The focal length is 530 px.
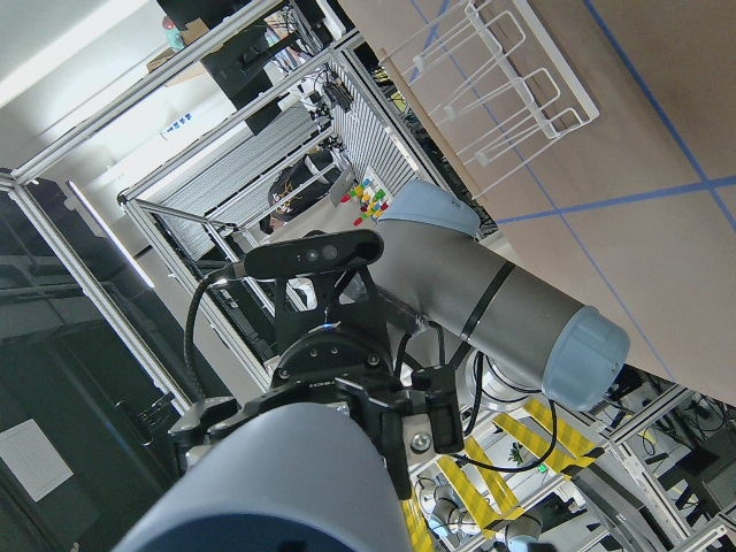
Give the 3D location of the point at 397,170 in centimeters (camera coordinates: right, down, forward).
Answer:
(12.5, -44.4, 227.5)

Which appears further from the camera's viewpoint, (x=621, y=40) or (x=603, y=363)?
(x=621, y=40)

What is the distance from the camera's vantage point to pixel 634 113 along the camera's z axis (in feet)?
2.02

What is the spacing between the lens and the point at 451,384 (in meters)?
0.26

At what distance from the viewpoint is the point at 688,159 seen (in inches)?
23.07

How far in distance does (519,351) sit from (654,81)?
0.35m

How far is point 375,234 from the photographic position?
1.086 feet

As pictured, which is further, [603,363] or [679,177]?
[679,177]

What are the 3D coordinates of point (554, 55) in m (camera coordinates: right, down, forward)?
(0.236, -0.277, 0.670)

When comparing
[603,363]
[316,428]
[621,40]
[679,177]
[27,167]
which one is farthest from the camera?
[27,167]

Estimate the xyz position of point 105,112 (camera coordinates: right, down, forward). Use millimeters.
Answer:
(-646, -399, 1302)

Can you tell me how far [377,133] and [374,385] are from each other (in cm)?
198.2

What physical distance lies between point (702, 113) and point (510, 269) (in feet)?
0.93

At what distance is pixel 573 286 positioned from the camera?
1.17 m

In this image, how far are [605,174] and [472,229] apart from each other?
0.40 m

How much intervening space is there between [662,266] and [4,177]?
1527 millimetres

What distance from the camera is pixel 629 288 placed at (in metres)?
0.93

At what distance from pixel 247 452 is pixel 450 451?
14.0 centimetres

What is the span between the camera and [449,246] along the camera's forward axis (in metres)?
0.43

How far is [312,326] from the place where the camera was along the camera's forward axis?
341 mm

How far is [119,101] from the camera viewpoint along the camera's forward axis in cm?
130.0

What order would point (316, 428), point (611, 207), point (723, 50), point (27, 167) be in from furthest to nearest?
point (27, 167)
point (611, 207)
point (723, 50)
point (316, 428)

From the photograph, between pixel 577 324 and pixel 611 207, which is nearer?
pixel 577 324
